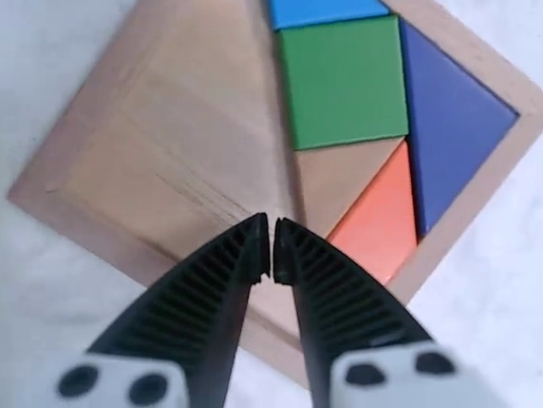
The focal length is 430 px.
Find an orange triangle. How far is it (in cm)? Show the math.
Pixel: (383, 223)
Endpoints: (365, 190), (415, 228)
Apparent size = √((415 − 365)² + (228 − 190)²) = 63 px
True size ≈ 2.0 cm
Distance = focal length × true size / apparent size = 430 × 2.0 / 63 = 13.7 cm
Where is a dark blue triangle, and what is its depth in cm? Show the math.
Pixel: (451, 132)
Endpoints: (409, 127), (517, 119)
Apparent size = √((517 − 409)² + (127 − 119)²) = 108 px
True size ≈ 3.4 cm
Distance = focal length × true size / apparent size = 430 × 3.4 / 108 = 13.5 cm
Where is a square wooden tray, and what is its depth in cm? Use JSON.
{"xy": [165, 142], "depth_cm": 13.3}
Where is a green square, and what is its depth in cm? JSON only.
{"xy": [345, 81], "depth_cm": 12.7}
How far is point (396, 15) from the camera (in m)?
0.127
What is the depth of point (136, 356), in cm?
7.9
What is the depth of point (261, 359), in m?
0.141
